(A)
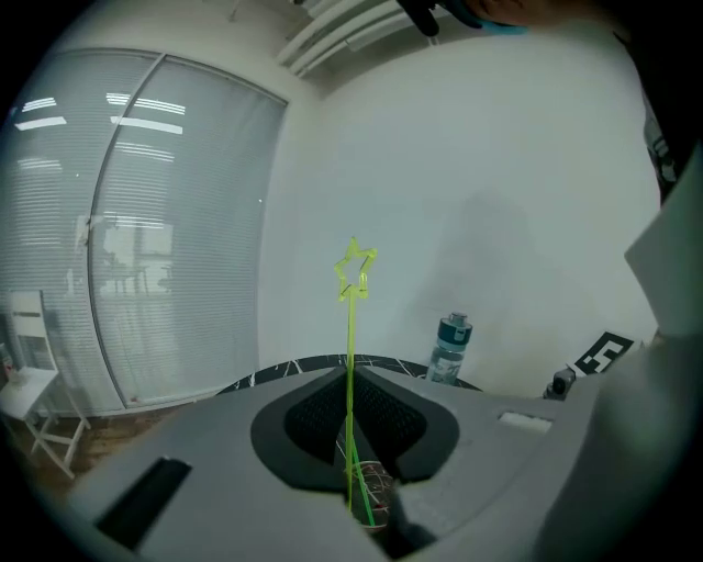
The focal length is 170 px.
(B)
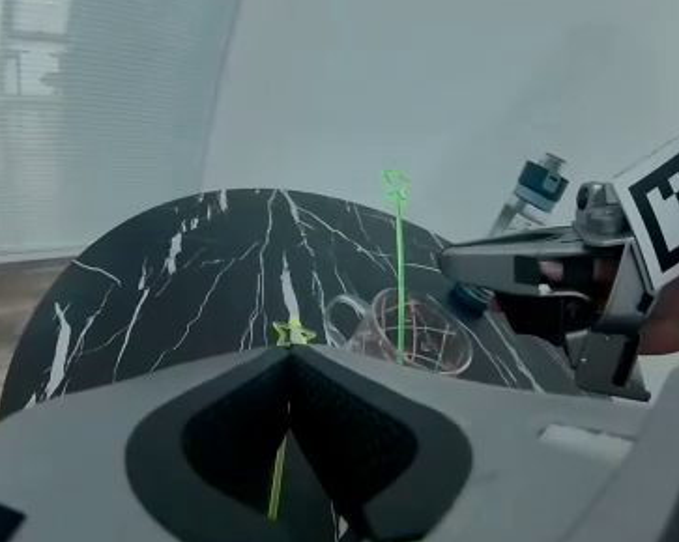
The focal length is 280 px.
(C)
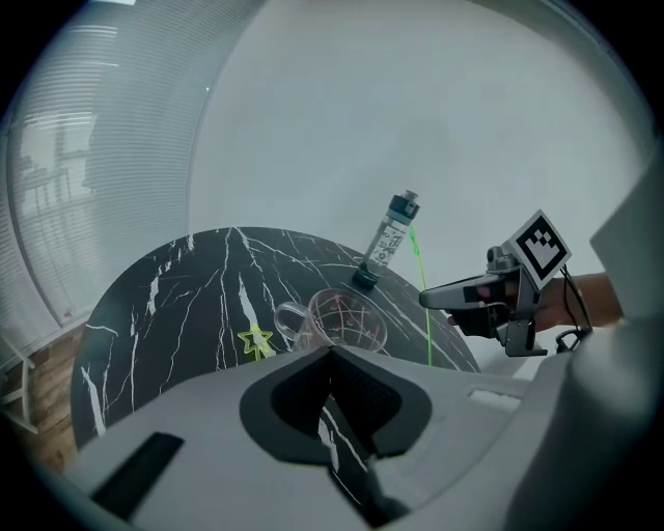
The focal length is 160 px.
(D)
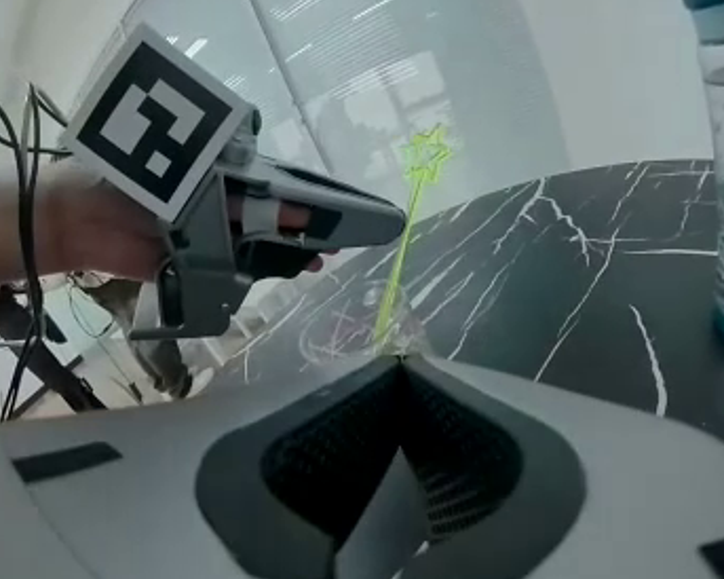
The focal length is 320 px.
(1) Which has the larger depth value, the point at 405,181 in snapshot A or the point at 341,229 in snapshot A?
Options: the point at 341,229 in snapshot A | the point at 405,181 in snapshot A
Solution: the point at 341,229 in snapshot A
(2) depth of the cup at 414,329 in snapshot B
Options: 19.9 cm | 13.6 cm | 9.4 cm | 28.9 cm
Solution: 28.9 cm
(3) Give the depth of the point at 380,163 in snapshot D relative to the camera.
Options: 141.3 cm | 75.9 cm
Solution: 141.3 cm
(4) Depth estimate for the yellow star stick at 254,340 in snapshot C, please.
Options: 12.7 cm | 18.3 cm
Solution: 18.3 cm
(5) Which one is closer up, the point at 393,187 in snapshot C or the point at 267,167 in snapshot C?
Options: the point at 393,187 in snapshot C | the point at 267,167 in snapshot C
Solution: the point at 393,187 in snapshot C
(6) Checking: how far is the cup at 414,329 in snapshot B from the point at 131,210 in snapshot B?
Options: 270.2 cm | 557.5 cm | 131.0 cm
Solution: 131.0 cm
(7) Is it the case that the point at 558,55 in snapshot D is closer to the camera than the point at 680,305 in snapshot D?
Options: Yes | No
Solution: No
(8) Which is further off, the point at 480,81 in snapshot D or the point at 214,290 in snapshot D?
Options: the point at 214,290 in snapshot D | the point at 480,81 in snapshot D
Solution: the point at 480,81 in snapshot D
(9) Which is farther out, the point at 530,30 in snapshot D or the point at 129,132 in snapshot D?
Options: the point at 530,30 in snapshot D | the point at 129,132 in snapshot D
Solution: the point at 530,30 in snapshot D
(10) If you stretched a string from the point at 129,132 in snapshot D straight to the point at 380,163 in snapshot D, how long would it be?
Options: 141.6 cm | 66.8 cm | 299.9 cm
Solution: 141.6 cm
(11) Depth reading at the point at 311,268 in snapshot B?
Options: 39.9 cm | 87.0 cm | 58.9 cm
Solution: 39.9 cm
